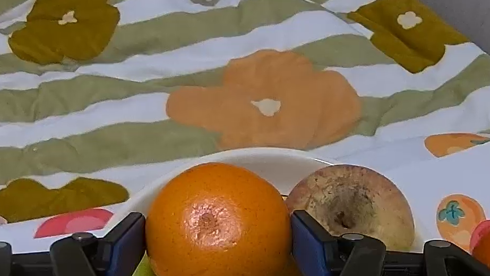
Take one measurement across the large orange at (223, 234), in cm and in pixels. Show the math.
Actual span ≈ 5.2 cm
Edge pixels: (145, 234), (290, 234)
Span in pixels = 290 - 145 = 145 px
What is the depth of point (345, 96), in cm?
57.7
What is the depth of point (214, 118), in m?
0.566
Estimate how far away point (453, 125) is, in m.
0.505
